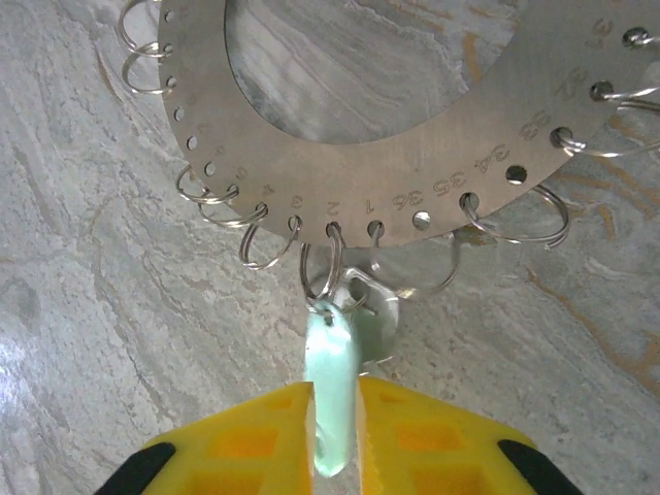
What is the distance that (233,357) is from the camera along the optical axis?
0.130 m

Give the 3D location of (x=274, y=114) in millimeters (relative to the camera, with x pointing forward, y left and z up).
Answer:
(123, 17, 41)

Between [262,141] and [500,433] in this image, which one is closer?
[500,433]

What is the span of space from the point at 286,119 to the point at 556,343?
9.5 centimetres

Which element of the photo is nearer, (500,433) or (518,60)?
(500,433)

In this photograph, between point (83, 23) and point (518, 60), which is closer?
point (518, 60)

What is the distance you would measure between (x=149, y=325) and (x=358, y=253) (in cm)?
8.3

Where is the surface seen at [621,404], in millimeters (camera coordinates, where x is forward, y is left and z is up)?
(91, -66, -36)

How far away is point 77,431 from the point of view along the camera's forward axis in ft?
0.518

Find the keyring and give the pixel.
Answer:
(469,207)

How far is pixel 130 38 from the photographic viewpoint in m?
0.144

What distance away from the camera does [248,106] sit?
119mm

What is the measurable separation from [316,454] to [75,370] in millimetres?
110

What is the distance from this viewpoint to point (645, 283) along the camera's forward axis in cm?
8.9

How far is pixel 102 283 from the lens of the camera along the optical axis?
0.497 ft

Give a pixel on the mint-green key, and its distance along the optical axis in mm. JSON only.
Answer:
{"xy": [334, 357], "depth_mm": 101}

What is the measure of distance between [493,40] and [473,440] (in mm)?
92

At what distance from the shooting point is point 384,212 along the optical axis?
0.103 metres

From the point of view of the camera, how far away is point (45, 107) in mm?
162
